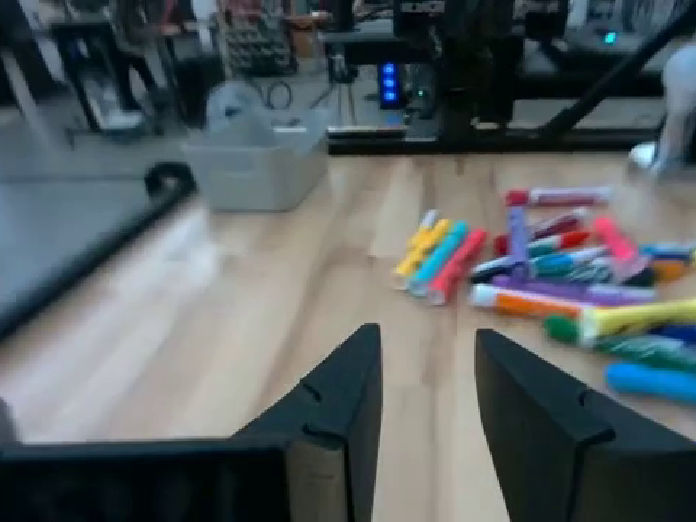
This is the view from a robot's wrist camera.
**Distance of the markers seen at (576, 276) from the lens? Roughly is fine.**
16 in.

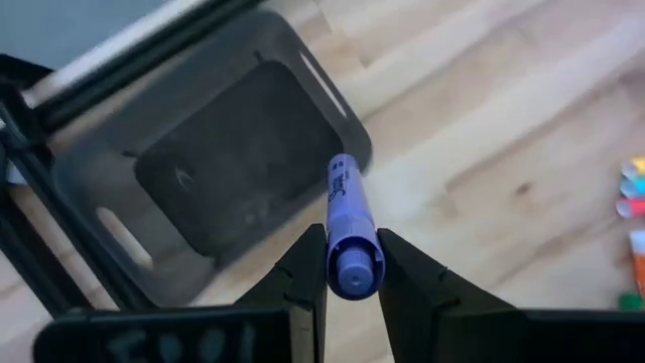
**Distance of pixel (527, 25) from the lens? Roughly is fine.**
12 in.

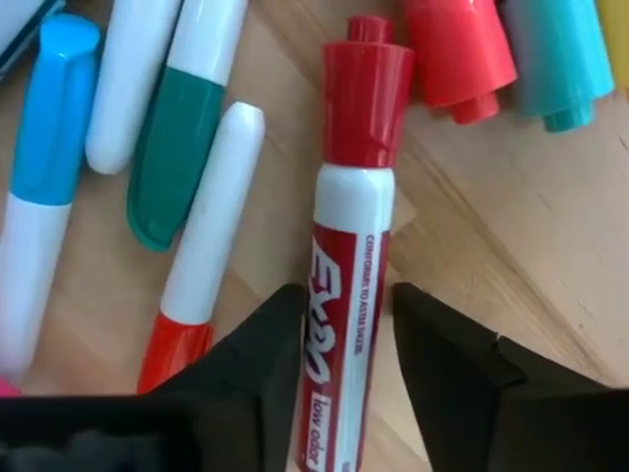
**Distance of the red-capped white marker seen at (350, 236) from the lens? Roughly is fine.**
3 in.

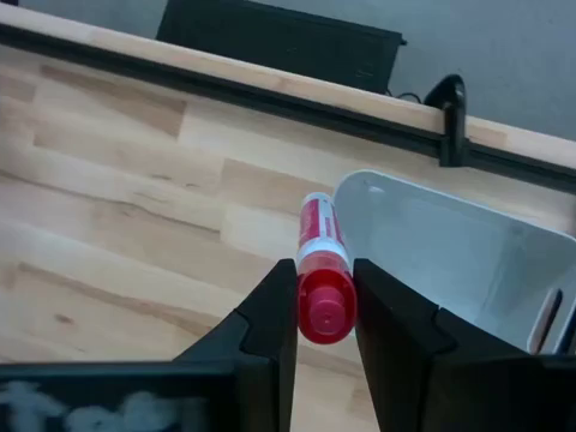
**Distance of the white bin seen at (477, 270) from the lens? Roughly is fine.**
14 in.

